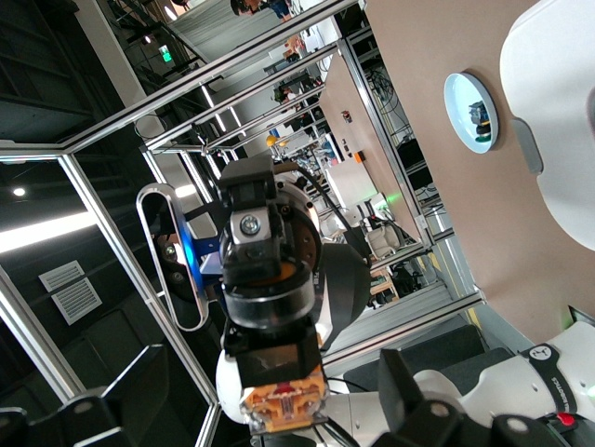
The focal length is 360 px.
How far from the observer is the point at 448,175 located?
1131 mm

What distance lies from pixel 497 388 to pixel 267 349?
2.185 ft

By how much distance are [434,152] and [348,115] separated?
59.30 inches

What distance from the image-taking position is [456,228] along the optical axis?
1.31 metres

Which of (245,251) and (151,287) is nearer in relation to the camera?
(245,251)

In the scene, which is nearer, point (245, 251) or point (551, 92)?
point (245, 251)

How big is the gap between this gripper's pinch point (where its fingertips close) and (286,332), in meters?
0.04

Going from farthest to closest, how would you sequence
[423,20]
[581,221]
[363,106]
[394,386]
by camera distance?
[363,106]
[423,20]
[581,221]
[394,386]

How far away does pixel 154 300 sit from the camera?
4.555 ft

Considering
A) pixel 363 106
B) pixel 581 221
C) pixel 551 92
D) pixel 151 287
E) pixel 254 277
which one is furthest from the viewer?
pixel 363 106

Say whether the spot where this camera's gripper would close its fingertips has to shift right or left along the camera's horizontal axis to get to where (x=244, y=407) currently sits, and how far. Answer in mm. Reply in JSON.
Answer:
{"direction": "left", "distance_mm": 23}

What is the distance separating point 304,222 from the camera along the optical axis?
10.86 inches

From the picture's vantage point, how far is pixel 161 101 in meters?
1.24

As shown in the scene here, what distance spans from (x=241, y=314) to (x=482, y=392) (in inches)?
26.61

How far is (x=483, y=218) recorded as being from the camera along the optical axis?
100.8 cm

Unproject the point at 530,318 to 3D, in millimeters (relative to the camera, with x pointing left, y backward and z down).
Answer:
(-648, -1002, 261)

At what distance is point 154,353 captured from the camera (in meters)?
0.14

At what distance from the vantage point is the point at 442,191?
1.26 metres

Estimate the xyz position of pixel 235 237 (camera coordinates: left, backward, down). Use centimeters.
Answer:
(3.5, -19.7, 0.7)

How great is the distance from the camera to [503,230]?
36.32 inches

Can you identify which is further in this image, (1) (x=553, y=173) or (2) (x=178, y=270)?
(1) (x=553, y=173)

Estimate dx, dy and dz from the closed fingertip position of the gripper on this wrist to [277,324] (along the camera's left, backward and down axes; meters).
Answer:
(0.001, -0.030, -0.006)

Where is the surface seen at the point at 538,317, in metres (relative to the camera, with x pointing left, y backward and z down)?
(-0.634, -0.946, 0.244)

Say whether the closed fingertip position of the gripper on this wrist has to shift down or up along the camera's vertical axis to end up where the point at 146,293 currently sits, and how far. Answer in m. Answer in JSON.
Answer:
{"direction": "down", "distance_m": 0.204}

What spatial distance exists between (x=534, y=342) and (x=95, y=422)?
1.25 metres

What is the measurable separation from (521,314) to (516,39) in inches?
38.39

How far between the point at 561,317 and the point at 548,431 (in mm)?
921
